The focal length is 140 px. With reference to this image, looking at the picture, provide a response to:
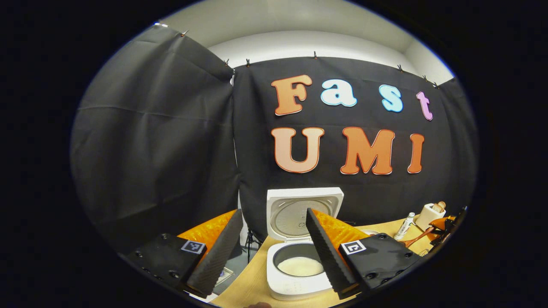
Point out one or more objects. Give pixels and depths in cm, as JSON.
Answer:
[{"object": "rice cooker", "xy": [299, 256], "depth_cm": 38.6}]

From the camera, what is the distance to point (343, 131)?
2.272 ft

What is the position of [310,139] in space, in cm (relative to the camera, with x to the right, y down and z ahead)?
(20.9, -10.0, 77.2)

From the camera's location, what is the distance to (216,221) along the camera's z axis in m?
0.11

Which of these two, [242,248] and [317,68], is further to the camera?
[242,248]

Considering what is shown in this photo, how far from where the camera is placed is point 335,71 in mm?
667

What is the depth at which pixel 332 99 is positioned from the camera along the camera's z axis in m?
0.70

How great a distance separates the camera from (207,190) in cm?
65.7

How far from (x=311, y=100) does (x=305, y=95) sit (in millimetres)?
55

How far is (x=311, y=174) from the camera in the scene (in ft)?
2.61

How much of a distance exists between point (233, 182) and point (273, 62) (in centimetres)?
103.5

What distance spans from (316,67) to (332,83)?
0.574ft

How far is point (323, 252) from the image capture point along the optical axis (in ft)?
0.25

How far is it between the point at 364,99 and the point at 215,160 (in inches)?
38.18

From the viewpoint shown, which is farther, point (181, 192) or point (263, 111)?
point (263, 111)

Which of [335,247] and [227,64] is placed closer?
[335,247]

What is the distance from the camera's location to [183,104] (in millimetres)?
481

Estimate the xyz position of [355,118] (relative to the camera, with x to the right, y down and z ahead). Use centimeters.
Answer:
(46.5, -23.4, 65.9)
